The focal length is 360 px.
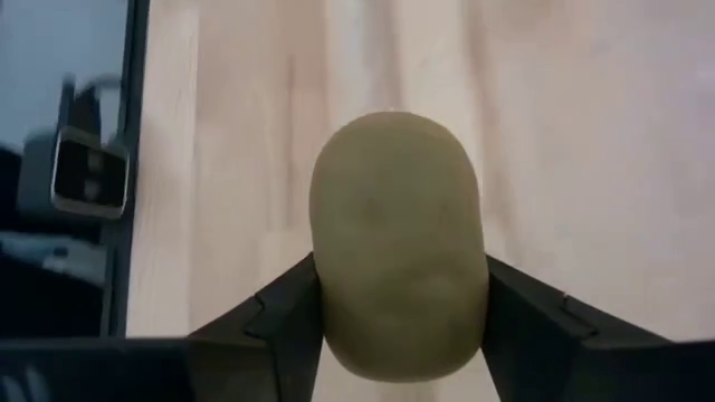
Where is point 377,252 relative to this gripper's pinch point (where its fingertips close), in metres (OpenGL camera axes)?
(-0.006, 0.007, 0.024)

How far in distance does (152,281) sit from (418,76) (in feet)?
0.67

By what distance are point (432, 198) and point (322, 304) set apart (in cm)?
3.8

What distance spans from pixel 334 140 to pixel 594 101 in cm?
16.1

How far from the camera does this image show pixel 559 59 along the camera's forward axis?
19.2 centimetres

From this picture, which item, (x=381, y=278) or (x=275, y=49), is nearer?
(x=381, y=278)

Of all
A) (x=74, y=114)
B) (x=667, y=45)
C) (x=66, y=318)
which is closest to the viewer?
(x=667, y=45)

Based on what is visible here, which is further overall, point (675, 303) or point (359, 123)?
point (675, 303)

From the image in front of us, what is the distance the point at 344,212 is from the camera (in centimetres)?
8.6

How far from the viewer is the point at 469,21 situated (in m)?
0.21

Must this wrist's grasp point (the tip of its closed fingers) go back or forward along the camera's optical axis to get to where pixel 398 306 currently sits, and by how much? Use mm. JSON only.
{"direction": "back", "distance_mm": 24}

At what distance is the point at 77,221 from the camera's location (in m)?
0.21

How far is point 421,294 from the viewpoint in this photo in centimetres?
8.4

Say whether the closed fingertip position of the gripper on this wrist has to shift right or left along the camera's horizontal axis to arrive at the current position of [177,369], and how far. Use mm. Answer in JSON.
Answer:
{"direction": "left", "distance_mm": 28}

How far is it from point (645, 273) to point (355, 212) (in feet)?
0.52

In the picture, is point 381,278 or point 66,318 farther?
point 66,318

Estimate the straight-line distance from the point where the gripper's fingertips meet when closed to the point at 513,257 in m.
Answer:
0.10

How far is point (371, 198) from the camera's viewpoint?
3.35 inches

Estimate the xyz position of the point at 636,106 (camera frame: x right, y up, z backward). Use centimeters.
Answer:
(13.9, 4.9, -17.9)

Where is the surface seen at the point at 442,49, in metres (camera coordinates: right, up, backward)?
(0.049, 0.089, -0.209)

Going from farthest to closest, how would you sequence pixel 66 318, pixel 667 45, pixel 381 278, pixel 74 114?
1. pixel 66 318
2. pixel 74 114
3. pixel 667 45
4. pixel 381 278

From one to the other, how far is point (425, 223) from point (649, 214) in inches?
5.84

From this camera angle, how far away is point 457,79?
0.20m

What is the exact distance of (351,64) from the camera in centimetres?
22.0

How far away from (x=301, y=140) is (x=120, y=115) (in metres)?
0.14

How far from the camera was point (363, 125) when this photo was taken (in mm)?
90

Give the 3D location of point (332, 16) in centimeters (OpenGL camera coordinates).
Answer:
(-1.7, 12.0, -23.0)
